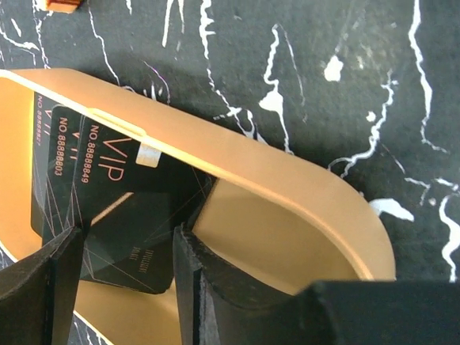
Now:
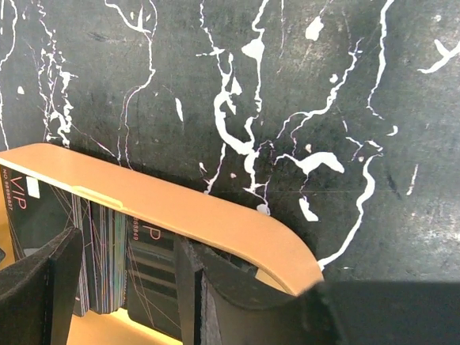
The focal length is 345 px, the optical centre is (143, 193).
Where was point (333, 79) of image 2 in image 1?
[371, 117]
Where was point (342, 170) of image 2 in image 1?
[411, 217]
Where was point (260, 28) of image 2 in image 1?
[273, 79]
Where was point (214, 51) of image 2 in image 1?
[231, 111]
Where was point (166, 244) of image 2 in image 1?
hidden
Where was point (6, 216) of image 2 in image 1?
hidden
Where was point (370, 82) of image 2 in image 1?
[418, 113]
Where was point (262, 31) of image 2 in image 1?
[276, 82]
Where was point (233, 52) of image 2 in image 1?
[251, 109]
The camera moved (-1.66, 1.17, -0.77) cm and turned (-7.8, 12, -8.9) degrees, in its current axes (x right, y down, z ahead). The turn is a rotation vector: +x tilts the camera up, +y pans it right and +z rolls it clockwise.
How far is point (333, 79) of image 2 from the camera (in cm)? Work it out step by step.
Match in image 1: (371, 117)
Lens distortion: small
Corrected for the turn = (371, 117) rotated by (7.8, -12, 8.9) degrees = (295, 106)
Disparity in x = 295 - 333 = -38 px
Pixels from centre = 295 - 143 = 152 px
Depth = (focal length * move right - pixels from centre * move ahead) / disparity = (345 * (-1.66) - 152 * (-0.77)) / (-38) = (-572.7 - (-117.04)) / (-38) = -455.66 / (-38) = 12.0 cm
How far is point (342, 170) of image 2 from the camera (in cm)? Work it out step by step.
Match in image 1: (411, 217)
Lens distortion: small
Corrected for the turn = (411, 217) rotated by (7.8, -12, 8.9) degrees = (307, 201)
Disparity in x = 307 - 342 = -35 px
Pixels from centre = 307 - 143 = 164 px
Depth = (focal length * move right - pixels from centre * move ahead) / disparity = (345 * (-1.66) - 164 * (-0.77)) / (-35) = (-572.7 - (-126.28)) / (-35) = -446.42 / (-35) = 12.8 cm
